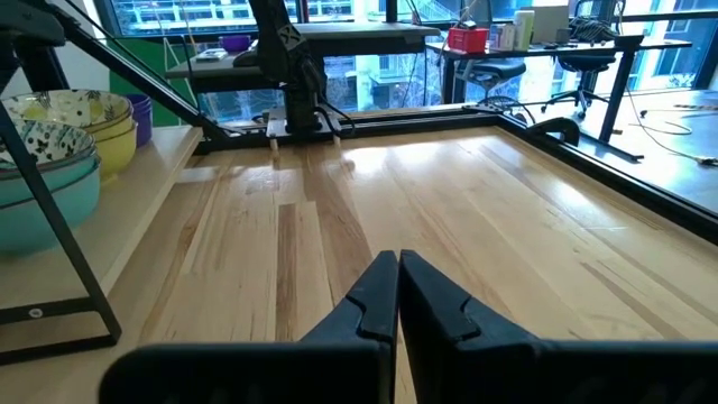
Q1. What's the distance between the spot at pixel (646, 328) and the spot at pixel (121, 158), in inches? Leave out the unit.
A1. 19.5

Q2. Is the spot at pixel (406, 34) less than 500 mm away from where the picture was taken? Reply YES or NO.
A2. NO.

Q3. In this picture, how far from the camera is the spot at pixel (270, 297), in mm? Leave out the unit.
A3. 300

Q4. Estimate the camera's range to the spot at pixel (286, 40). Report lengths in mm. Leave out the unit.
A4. 558

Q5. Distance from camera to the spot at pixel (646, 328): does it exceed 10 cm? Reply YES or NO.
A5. YES.

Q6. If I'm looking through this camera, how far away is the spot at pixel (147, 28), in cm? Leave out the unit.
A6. 292.9

